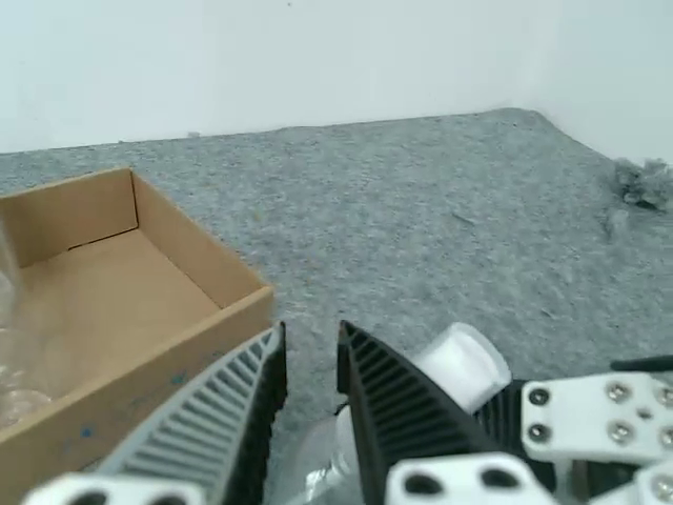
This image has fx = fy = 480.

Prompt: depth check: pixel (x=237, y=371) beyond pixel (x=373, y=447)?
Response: yep

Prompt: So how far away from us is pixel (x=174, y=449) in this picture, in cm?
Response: roughly 8.1 cm

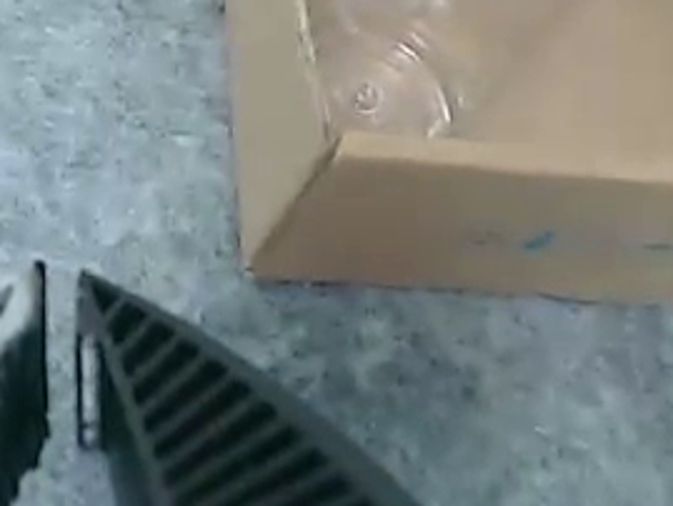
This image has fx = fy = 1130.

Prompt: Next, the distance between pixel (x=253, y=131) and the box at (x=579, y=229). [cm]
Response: roughly 5.7 cm

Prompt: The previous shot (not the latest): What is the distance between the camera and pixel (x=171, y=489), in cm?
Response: roughly 7.0 cm

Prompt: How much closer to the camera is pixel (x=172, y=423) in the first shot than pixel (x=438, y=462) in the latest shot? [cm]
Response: 12.1 cm

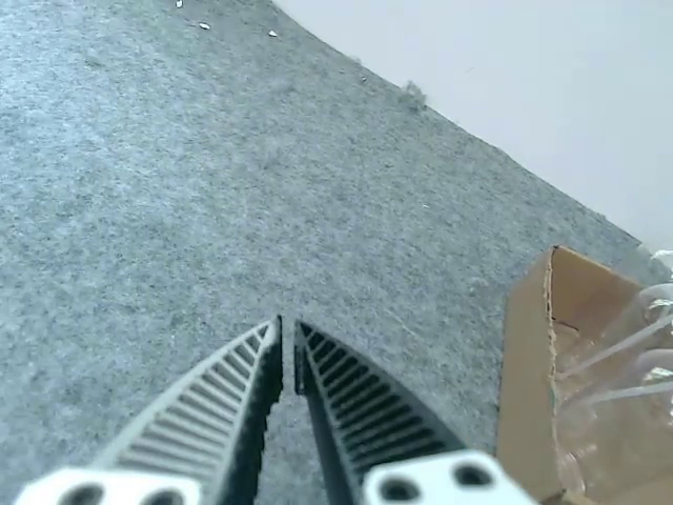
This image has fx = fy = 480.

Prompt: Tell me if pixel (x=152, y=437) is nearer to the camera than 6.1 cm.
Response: nope

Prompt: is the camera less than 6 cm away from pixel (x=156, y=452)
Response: nope

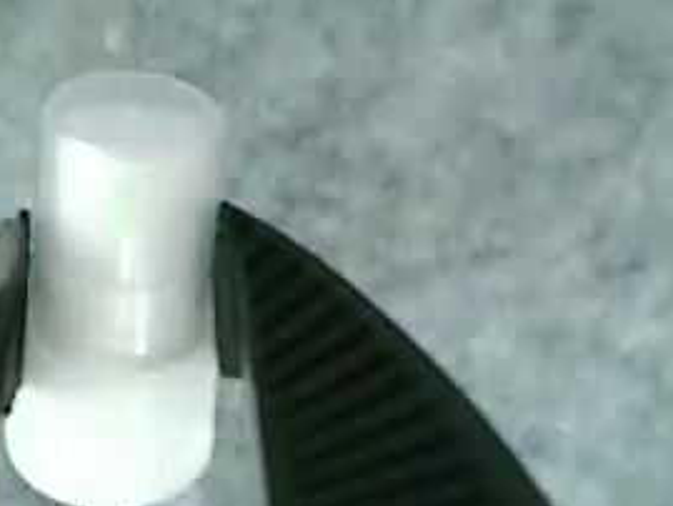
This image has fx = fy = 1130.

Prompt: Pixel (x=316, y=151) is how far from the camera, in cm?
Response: roughly 13.7 cm

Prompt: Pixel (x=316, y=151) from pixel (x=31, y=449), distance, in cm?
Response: roughly 4.8 cm

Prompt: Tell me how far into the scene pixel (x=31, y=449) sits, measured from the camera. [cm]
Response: roughly 12.7 cm

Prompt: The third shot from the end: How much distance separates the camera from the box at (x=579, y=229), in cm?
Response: roughly 20.1 cm

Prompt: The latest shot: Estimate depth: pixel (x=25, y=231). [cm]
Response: roughly 12.3 cm

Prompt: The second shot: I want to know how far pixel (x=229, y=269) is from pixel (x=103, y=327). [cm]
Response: roughly 7.8 cm

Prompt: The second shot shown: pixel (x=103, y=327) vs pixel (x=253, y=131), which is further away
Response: pixel (x=253, y=131)

